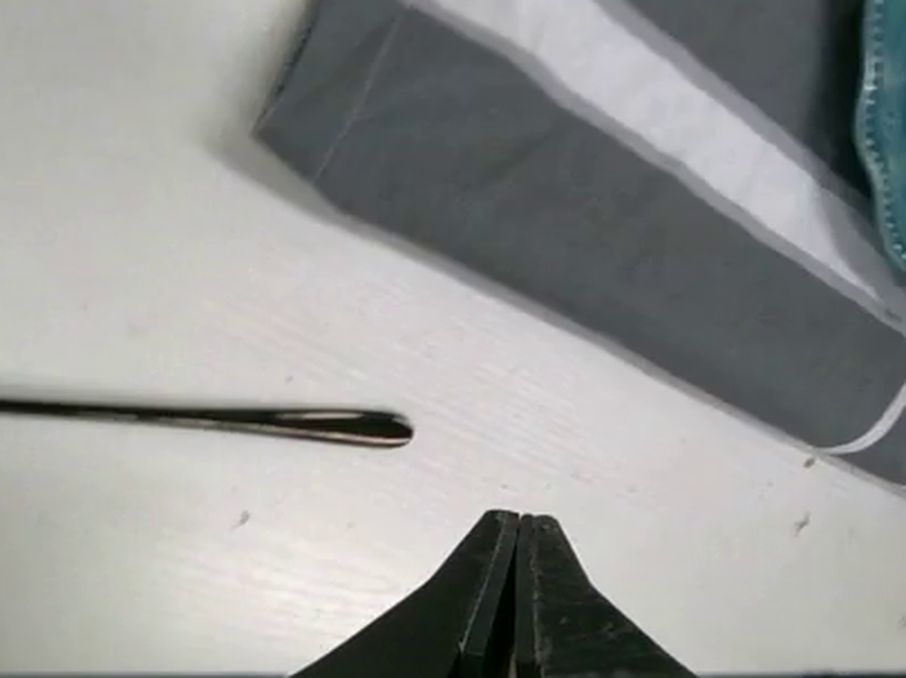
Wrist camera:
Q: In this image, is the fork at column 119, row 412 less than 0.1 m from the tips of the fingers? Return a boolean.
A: false
